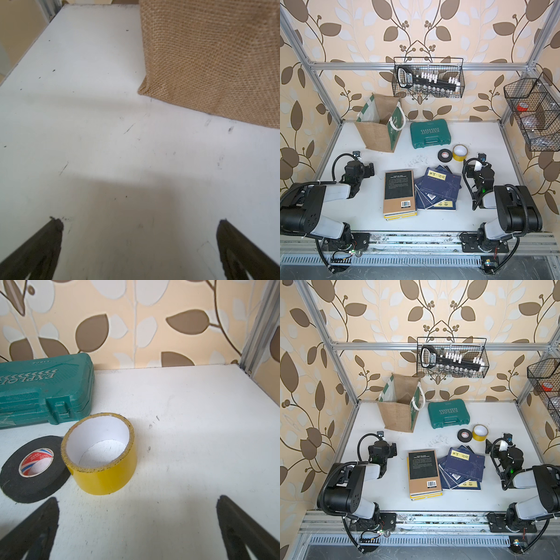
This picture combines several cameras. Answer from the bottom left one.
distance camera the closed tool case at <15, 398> roughly 279 millimeters
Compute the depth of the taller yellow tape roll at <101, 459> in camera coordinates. roughly 229 millimeters
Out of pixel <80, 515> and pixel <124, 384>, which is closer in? pixel <80, 515>
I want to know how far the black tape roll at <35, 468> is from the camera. roughly 207 millimeters
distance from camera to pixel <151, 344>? roughly 432 millimeters
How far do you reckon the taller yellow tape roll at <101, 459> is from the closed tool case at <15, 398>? roughly 201 millimeters
